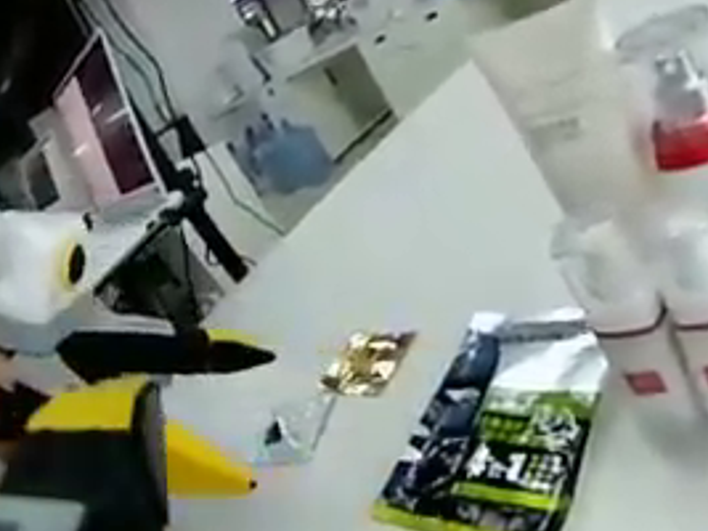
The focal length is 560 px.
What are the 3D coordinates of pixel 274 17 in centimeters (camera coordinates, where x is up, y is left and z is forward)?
(235.7, 85.9, 505.1)

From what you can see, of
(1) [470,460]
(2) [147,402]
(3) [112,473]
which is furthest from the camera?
(1) [470,460]

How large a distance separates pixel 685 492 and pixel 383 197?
543 millimetres

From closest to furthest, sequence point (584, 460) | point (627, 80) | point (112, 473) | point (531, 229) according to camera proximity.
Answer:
point (112, 473), point (627, 80), point (584, 460), point (531, 229)

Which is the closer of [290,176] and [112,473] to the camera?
[112,473]

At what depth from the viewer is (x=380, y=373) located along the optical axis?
402mm

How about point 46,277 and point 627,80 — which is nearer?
point 627,80

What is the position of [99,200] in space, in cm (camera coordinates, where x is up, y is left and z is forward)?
(8.9, 45.6, 91.6)

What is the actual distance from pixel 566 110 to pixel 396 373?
0.241m

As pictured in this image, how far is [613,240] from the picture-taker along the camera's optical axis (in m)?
0.174

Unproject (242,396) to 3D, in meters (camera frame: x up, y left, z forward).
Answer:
(-0.120, 0.102, 0.488)

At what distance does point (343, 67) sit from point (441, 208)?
339.1 cm

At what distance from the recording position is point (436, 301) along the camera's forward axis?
0.436 metres

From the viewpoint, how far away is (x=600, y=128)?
194 millimetres

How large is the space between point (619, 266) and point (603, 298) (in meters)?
0.013

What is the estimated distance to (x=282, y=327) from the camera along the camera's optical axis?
555 millimetres

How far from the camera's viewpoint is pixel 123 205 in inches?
33.06

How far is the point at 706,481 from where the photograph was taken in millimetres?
188

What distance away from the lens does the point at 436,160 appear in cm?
69.2

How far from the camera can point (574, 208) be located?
225 millimetres

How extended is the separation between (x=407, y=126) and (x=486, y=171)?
0.366m

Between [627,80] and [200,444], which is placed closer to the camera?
[627,80]

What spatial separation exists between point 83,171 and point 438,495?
87.4cm
